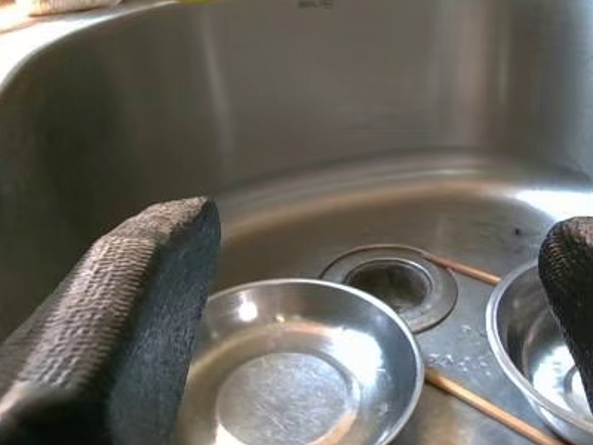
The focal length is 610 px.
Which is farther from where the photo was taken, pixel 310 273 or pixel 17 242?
pixel 310 273

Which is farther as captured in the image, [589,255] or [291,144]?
[291,144]

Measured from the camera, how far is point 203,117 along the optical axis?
1.578 feet

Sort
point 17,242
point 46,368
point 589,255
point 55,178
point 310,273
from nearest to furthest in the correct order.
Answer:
point 46,368 < point 589,255 < point 17,242 < point 55,178 < point 310,273

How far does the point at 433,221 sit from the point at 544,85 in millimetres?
148

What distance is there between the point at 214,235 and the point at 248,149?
0.42 m

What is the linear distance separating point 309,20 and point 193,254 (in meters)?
0.43

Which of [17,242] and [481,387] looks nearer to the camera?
[17,242]

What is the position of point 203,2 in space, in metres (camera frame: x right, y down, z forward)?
(-0.071, -0.168, 0.452)

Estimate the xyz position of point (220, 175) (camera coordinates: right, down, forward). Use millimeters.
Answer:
(-63, -40, 505)

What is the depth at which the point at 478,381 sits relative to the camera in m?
0.38

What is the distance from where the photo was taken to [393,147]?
1.797 ft

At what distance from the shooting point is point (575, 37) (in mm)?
446

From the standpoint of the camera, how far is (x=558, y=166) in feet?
1.63

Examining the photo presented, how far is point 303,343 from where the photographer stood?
16.09 inches

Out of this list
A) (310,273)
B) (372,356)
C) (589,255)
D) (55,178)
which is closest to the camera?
(589,255)

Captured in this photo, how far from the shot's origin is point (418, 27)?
1.615 feet

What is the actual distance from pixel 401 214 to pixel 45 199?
1.001 ft

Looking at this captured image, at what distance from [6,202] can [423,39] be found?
1.170 ft

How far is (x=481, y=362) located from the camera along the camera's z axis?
15.39 inches

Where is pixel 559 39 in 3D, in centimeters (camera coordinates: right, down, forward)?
(21.0, -14.6, 45.6)

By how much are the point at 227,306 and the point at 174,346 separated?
34.5 centimetres

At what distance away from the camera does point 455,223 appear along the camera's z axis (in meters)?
0.51
